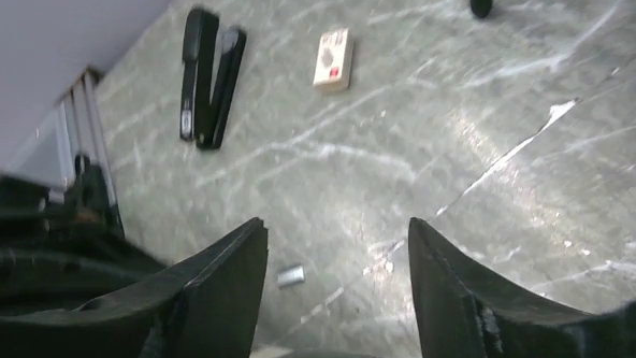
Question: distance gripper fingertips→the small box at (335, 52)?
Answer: 27.2 centimeters

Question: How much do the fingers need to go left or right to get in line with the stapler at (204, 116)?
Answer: Left 14.9 centimeters

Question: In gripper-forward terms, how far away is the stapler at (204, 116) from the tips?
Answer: 24.5 centimeters

